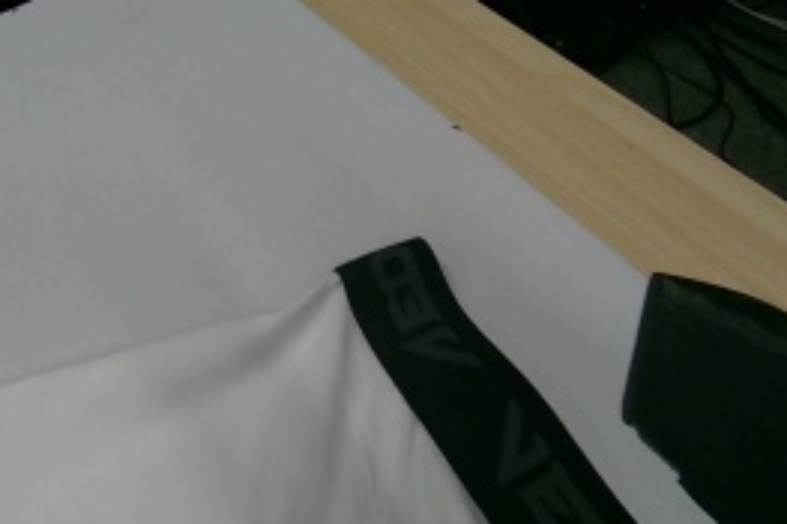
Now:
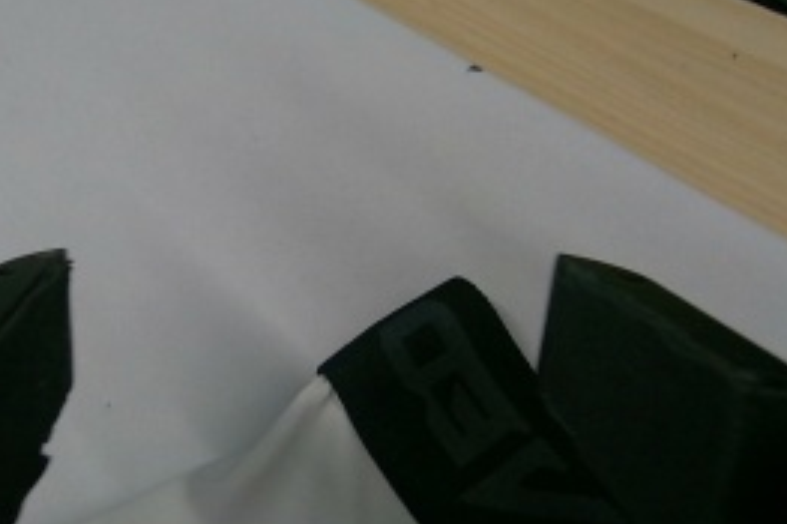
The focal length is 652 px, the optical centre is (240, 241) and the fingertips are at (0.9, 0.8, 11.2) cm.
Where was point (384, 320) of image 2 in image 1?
[376, 251]
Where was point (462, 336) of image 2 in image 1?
[414, 266]
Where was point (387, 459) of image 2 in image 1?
[364, 322]
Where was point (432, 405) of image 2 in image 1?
[392, 299]
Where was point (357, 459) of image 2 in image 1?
[348, 320]
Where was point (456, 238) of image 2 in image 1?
[423, 221]
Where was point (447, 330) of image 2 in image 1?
[407, 262]
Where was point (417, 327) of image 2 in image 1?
[391, 257]
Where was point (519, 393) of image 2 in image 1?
[441, 302]
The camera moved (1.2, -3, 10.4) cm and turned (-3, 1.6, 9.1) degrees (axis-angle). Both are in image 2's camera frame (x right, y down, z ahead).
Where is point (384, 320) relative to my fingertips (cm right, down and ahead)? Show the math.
In image 1: (376, 251)
Lens distortion: small
With the camera's turn undone = (376, 251) rotated by (3, -1.6, -9.1) degrees = (355, 197)
Disparity in y = 197 - 320 = -123 px
Pixels from centre = 197 - 241 = -44 px
Depth = (focal length * move down - pixels from centre * move ahead) / disparity = (652 * (-3) - (-44) * 10.4) / (-123) = (-1956 - (-457.6)) / (-123) = -1498.4 / (-123) = 12.2 cm
Right of the camera = (x - centre x) * depth / focal length = (384 - 240) * 12.2 / 652 = 2.7 cm
Down from the camera = (y - centre y) * depth / focal length = (320 - 241) * 12.2 / 652 = 1.5 cm
From the fingertips = (right, down, depth) - fingertips = (2.7, 1.5, 12.2) - (0.9, 0.8, 11.2) = (1.8, 0.7, 1.0) cm
Between the fingers? maybe
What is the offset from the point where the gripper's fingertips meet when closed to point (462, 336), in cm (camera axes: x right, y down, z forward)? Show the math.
In image 1: (414, 266)
Lens distortion: small
With the camera's turn undone = (414, 266) rotated by (3, -1.6, -9.1) degrees = (394, 206)
Disparity in y = 206 - 336 = -130 px
Pixels from centre = 206 - 241 = -35 px
Depth = (focal length * move down - pixels from centre * move ahead) / disparity = (652 * (-3) - (-35) * 10.4) / (-130) = (-1956 - (-364)) / (-130) = -1592 / (-130) = 12.2 cm
Right of the camera = (x - centre x) * depth / focal length = (462 - 240) * 12.2 / 652 = 4.2 cm
Down from the camera = (y - centre y) * depth / focal length = (336 - 241) * 12.2 / 652 = 1.8 cm
From the fingertips = (right, down, depth) - fingertips = (4.2, 1.8, 12.2) - (0.9, 0.8, 11.2) = (3.3, 1.0, 1.0) cm
Between the fingers? maybe
